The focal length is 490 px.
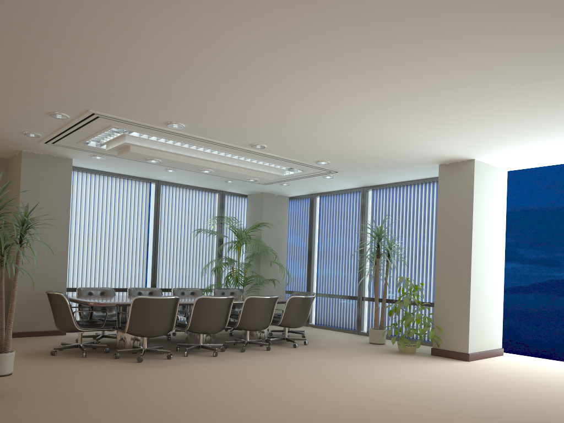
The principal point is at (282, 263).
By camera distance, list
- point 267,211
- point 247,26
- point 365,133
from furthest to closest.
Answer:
point 267,211 → point 365,133 → point 247,26

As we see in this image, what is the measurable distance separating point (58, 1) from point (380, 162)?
17.8 feet

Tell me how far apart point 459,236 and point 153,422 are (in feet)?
17.9

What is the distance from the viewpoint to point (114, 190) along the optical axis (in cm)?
967

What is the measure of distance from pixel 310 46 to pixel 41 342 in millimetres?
6119

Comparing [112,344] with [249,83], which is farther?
[112,344]

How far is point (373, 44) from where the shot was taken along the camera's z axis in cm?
381

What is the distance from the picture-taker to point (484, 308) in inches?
298

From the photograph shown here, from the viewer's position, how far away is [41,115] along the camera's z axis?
5976mm

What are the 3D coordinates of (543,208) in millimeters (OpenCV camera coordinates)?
(16223, -3396, 30150)

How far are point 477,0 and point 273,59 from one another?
5.47 ft

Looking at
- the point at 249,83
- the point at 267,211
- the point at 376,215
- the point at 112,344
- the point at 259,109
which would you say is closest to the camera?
the point at 249,83

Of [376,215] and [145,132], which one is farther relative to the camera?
[376,215]

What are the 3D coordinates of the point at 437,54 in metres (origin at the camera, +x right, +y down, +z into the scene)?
(1.25, -1.69, 3.93)

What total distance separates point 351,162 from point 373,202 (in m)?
2.29

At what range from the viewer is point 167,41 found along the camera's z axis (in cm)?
388

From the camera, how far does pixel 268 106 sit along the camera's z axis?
532 cm

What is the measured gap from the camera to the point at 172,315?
6.47 m

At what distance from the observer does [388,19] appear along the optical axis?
342 centimetres

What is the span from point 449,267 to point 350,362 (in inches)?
88.8

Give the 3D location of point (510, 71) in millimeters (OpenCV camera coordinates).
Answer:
(1981, -1656, 4204)

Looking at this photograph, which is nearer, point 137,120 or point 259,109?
point 259,109

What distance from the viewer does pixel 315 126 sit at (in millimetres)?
5987
